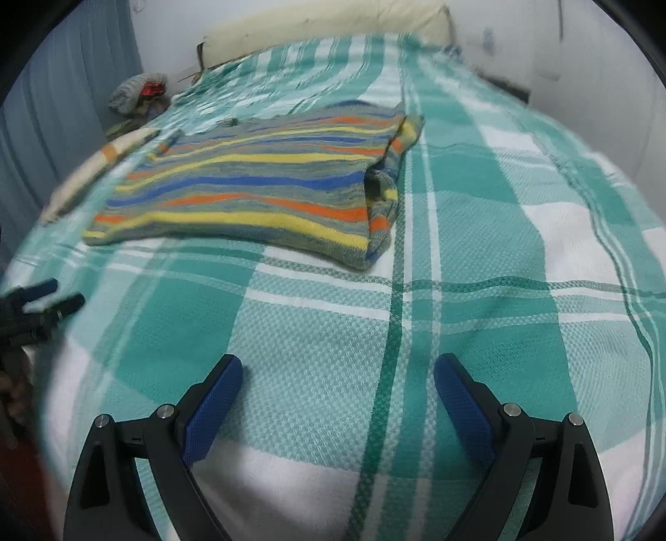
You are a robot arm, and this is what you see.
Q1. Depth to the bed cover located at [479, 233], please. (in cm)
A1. 13.0cm

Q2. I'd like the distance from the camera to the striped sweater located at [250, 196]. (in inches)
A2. 6.7in

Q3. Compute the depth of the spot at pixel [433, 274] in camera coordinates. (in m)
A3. 0.118m

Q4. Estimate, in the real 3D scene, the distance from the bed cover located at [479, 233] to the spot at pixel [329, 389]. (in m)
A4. 0.116m

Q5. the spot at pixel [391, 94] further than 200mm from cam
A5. yes

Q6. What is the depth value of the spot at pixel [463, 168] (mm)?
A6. 177mm

